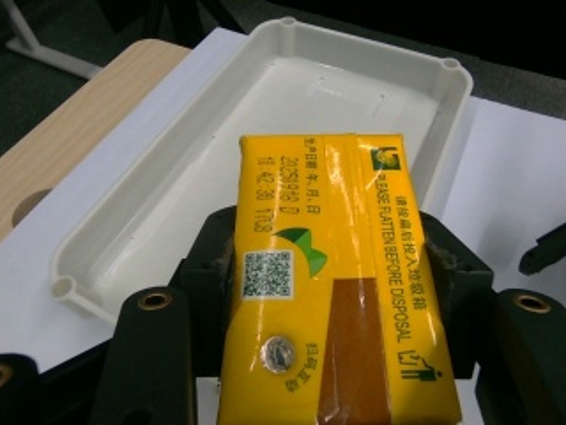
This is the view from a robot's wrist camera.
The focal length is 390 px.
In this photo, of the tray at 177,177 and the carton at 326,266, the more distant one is the tray.
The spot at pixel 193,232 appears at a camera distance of 0.299 meters.
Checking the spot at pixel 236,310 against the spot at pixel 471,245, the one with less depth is the spot at pixel 236,310.
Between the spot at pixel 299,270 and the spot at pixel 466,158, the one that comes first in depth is the spot at pixel 299,270.
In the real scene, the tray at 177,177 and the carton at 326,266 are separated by 0.272 meters, point to point.
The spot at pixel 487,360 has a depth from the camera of 0.071 meters.
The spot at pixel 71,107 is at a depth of 0.412 meters.
